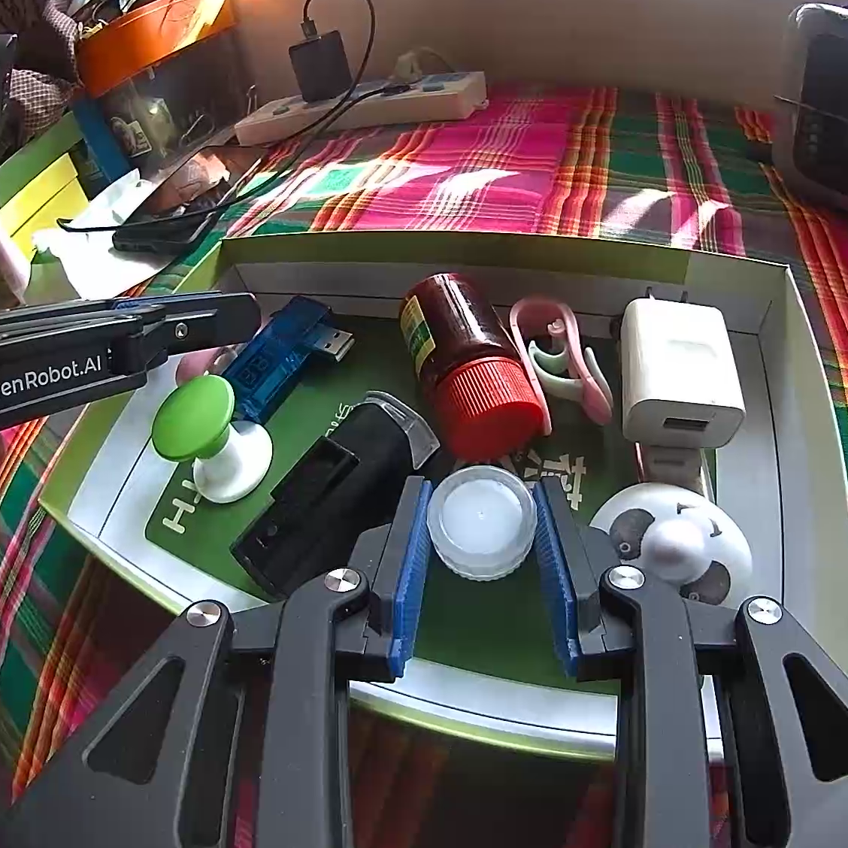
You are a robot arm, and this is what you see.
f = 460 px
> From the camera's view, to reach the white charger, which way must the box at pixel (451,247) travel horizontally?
Right.
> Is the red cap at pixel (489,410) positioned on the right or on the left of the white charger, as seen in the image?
Left.
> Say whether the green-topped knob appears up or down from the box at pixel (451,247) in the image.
Down.
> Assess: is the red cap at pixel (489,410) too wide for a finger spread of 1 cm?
Yes.
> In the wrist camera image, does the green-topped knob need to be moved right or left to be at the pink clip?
Right.
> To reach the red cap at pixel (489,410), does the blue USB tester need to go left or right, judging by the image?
Right.
